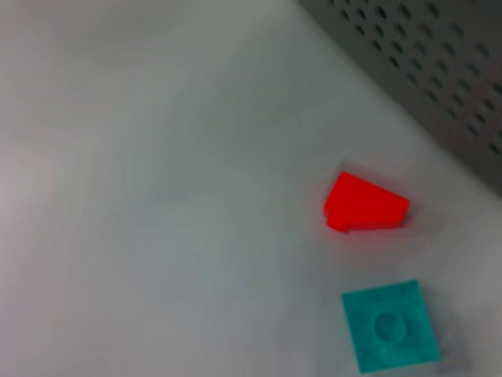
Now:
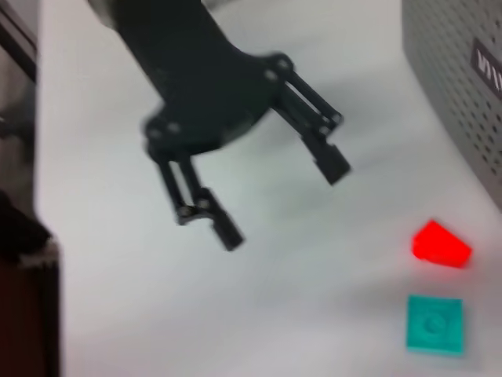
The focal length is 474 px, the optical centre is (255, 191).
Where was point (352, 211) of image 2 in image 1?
[232, 186]
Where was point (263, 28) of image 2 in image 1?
out of view
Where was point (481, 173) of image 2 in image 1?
[394, 85]
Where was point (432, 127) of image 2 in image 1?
[307, 33]
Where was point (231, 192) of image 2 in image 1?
[47, 205]
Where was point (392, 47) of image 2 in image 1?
out of view
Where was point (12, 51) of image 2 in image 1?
out of view
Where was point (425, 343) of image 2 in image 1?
[385, 360]
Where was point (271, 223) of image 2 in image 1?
[119, 237]
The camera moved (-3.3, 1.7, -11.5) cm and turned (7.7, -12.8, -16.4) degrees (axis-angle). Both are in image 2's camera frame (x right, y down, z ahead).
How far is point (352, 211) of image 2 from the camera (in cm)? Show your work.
Same point in image 1: (232, 186)
Lens distortion: small
With the camera's turn undone = (232, 186) rotated by (-7.7, 12.8, 16.4) degrees = (331, 259)
Parallax in y = 259 - 211 = 48 px
Pixels from centre = 259 - 191 = 68 px
Depth = (focal length × move down - pixels from centre × move ahead) / parallax = (474 × 1.7 - 68 × (-11.5)) / 48 = (805.8 - (-782)) / 48 = 1587.8 / 48 = 33.1 cm
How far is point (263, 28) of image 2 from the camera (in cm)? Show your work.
Same point in image 1: out of view, so can't triangulate
Estimated depth ≈ 45.8 cm
